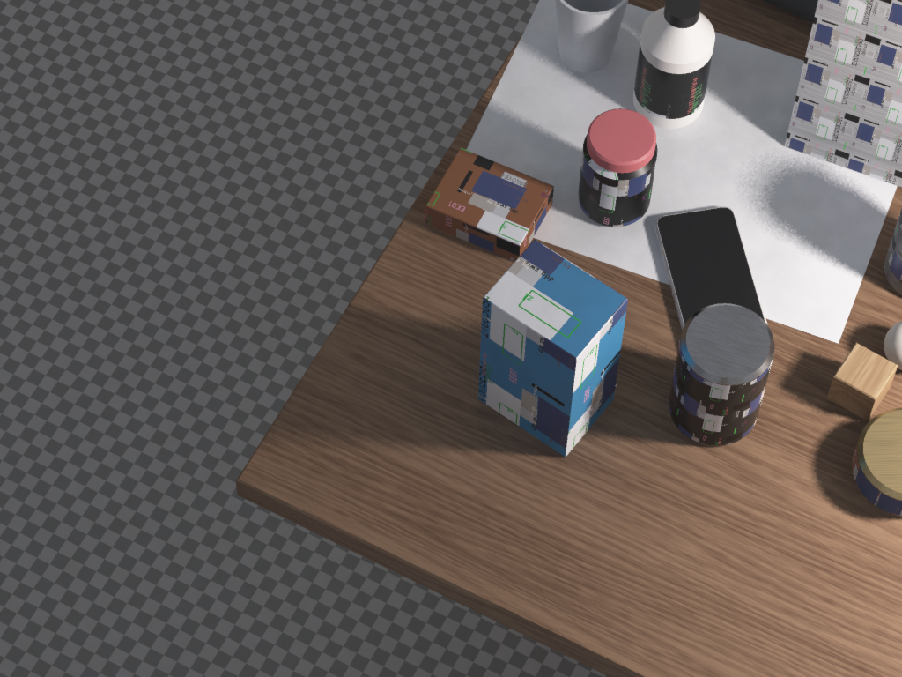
depth check: the phone located at (706, 261) beyond point (524, 12)?
No.
Estimate the real-world distance between the bottle located at (674, 64) and the phone located at (706, 261). Tell me briefly.
About 0.6 feet.
Camera distance of point (626, 427)? Tell me briefly.
I'd estimate 6.4 feet.
I'd like the distance from the camera to the box located at (550, 346). Tell me briefly.
I'd say 6.0 feet.
